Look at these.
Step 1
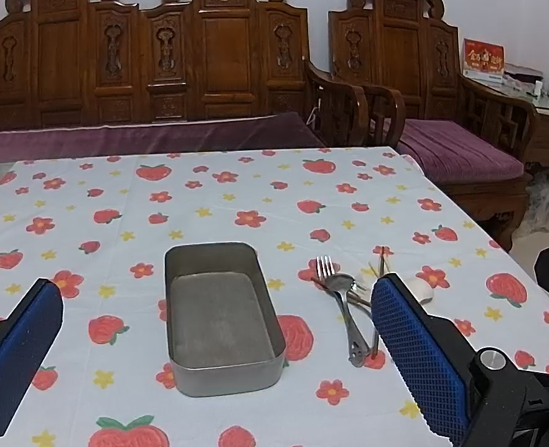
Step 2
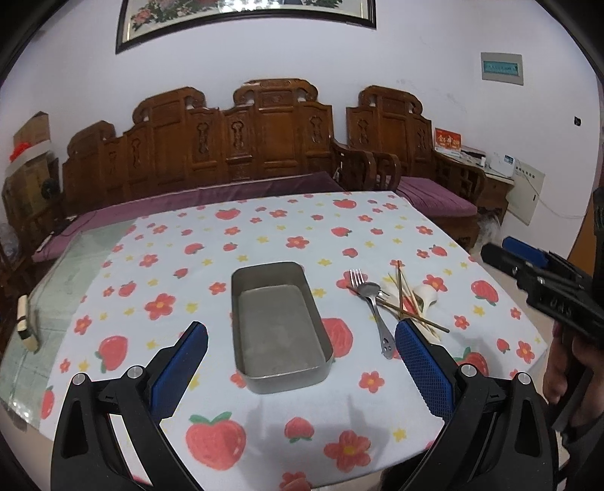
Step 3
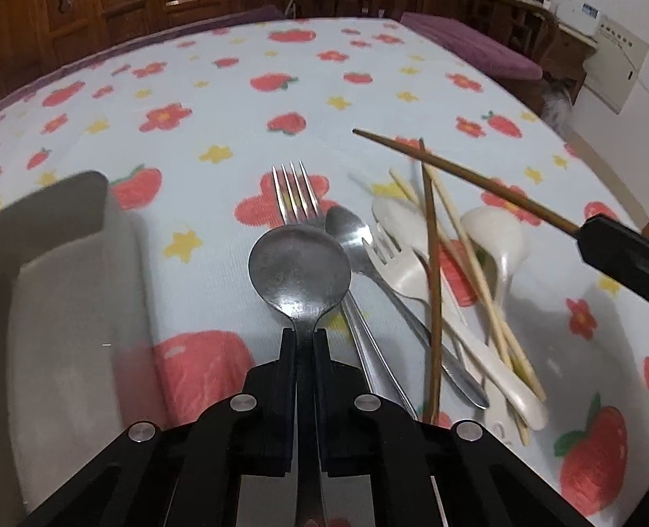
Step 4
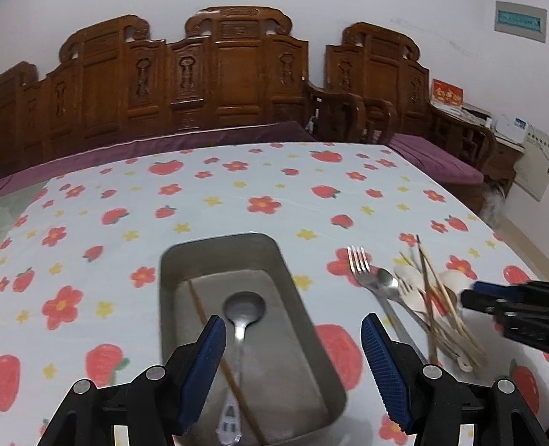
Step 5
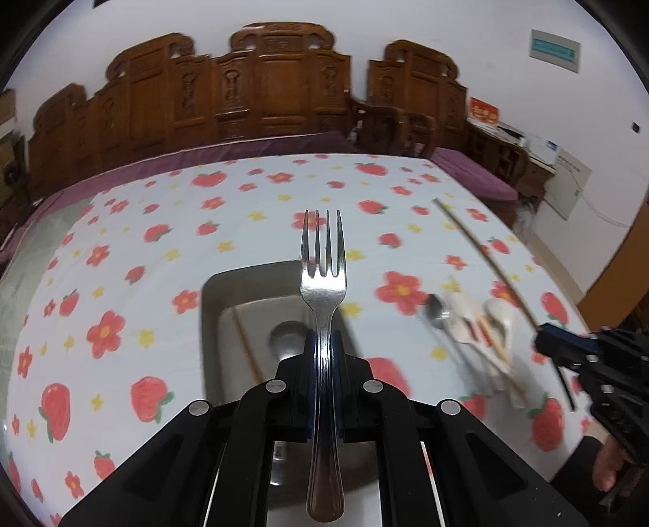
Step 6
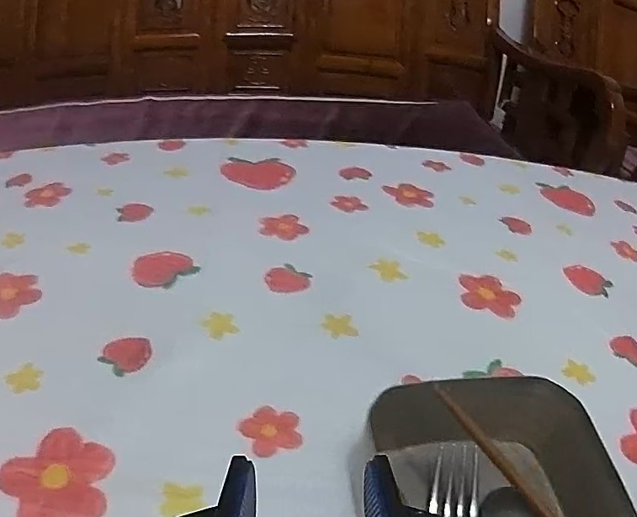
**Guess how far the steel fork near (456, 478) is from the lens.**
About 257 mm.

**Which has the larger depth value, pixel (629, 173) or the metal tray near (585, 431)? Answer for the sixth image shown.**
Looks like pixel (629, 173).

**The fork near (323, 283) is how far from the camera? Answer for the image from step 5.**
It's 140 mm away.

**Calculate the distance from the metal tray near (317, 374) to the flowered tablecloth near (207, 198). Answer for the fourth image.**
Around 341 mm.

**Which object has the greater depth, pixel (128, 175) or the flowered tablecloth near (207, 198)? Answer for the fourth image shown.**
Pixel (128, 175) is further.

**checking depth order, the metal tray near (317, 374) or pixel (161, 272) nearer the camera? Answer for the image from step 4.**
The metal tray near (317, 374) is the nearer one.

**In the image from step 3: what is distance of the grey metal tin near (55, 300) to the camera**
I'd say 160 mm.

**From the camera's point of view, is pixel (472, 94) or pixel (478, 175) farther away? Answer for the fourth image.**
Pixel (472, 94) lies farther out.

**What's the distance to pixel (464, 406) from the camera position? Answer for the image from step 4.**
Around 51 mm.

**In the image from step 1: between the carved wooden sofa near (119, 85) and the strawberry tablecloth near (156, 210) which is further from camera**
It would be the carved wooden sofa.

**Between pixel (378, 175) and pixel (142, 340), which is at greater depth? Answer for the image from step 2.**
Pixel (378, 175) is further.

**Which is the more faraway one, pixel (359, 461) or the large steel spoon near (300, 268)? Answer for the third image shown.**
The large steel spoon near (300, 268) is farther.

